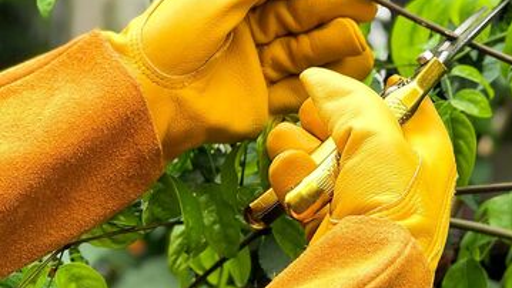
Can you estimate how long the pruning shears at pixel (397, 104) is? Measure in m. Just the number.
0.19
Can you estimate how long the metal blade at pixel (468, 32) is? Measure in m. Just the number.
0.05
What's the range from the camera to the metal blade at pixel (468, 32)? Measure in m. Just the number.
1.23
